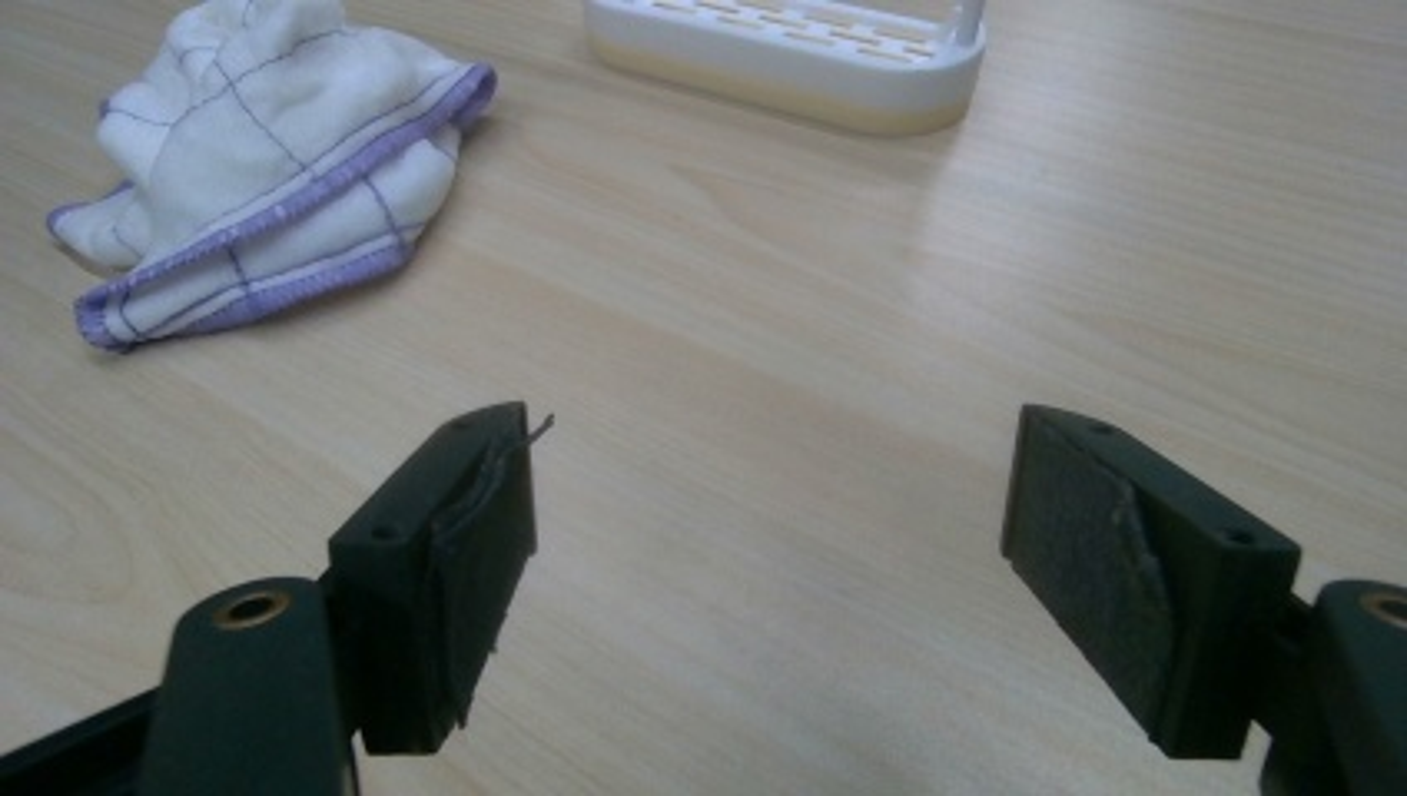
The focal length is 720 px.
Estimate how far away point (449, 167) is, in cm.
23.7
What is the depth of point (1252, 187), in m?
0.241
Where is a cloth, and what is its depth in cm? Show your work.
Location: (287, 124)
Edges: (100, 112), (407, 261)
Span in the image = √((407 - 100)² + (261 - 112)²) = 341 px
Real span ≈ 10.2 cm
Depth = focal length × real span / span in the image = 720 × 10.2 / 341 = 21.5 cm
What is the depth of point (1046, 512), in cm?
8.9
